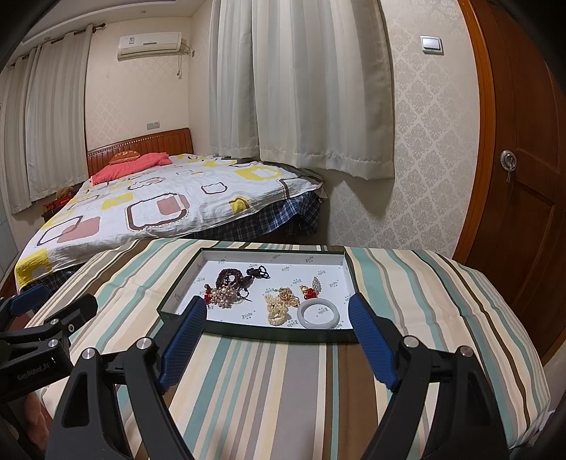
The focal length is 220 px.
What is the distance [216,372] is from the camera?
0.25m

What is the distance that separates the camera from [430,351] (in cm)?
6.1

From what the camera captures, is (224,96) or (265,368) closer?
(265,368)

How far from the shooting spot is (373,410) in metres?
0.19

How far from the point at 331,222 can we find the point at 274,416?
1.03 meters

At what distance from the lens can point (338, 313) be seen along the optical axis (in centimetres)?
33.5

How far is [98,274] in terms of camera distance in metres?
0.43

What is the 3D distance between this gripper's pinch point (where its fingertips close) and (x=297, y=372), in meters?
0.19

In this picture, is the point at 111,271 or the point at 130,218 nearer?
the point at 111,271

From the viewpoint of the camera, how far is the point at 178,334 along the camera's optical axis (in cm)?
7.8

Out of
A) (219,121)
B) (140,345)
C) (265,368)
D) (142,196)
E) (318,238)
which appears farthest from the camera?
(219,121)

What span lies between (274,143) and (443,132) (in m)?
0.89

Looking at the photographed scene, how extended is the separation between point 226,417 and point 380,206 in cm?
92.1

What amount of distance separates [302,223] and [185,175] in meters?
0.77

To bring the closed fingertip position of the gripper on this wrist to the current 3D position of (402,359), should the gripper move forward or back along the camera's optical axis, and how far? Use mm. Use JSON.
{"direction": "back", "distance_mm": 66}

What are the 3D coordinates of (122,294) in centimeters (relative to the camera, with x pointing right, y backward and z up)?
(-33.3, -37.4, -11.3)

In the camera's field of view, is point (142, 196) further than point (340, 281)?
Yes

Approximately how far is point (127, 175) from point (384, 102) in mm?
2127

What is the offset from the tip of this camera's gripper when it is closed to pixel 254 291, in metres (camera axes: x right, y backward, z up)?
(-0.040, -0.273, -0.056)

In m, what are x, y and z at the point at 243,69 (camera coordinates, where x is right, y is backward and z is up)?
(-0.204, -1.055, 1.111)

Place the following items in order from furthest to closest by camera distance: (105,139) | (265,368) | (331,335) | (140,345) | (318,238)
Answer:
(105,139), (318,238), (331,335), (265,368), (140,345)

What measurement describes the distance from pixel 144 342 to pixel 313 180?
107.0 cm

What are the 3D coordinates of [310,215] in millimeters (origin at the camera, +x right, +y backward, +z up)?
(187, -1139, 145)

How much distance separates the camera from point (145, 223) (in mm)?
682

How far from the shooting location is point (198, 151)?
2.45 metres

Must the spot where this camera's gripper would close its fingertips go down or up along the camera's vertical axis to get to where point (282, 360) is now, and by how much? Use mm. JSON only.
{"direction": "down", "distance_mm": 129}

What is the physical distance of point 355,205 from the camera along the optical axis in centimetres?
96.8
